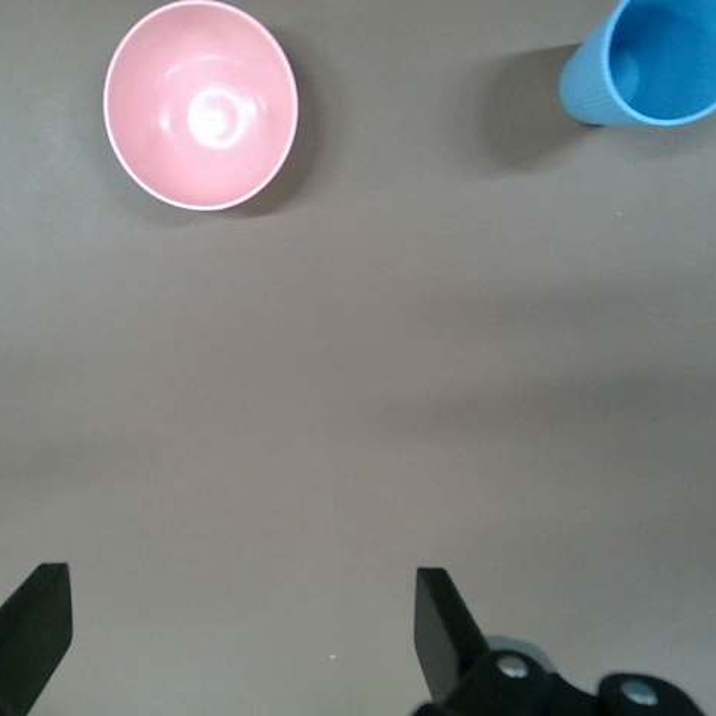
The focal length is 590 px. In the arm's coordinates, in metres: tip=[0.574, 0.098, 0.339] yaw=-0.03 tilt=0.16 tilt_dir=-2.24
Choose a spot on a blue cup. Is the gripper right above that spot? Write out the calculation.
Blue cup: at (666, 61)
Going straight down, the gripper lands at: (308, 340)
Offset right in the image ≈ 0.242 m
Offset up in the image ≈ 0.198 m
Image right, in the arm's axes = (cos(yaw), sin(yaw)) = (cos(-0.03), sin(-0.03)) = (1.000, -0.030)
Image up, in the arm's axes = (-sin(yaw), cos(yaw)) = (0.030, 1.000)
Move = offset right * image right + offset up * image up = 0.242 * (1.000, -0.030) + 0.198 * (0.030, 1.000) = (0.248, 0.191) m
New position = tip + move = (0.574, 0.098) + (0.248, 0.191) = (0.822, 0.289) m
Distance to move = sqrt(0.248^2 + 0.191^2) = 0.313 m
Lined up (within 0.02 m)? 0.313 >= 0.02, so no
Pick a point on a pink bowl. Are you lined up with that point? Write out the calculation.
Pink bowl: at (200, 90)
Going straight down, the gripper lands at: (308, 340)
Offset right in the image ≈ -0.078 m
Offset up in the image ≈ 0.194 m
Image right, in the arm's axes = (cos(yaw), sin(yaw)) = (cos(-0.03), sin(-0.03)) = (1.000, -0.030)
Image up, in the arm's axes = (-sin(yaw), cos(yaw)) = (0.030, 1.000)
Move = offset right * image right + offset up * image up = -0.078 * (1.000, -0.030) + 0.194 * (0.030, 1.000) = (-0.072, 0.196) m
New position = tip + move = (0.574, 0.098) + (-0.072, 0.196) = (0.502, 0.294) m
Distance to move = sqrt((-0.072)^2 + 0.196^2) = 0.209 m
Lined up (within 0.02 m)? 0.209 >= 0.02, so no
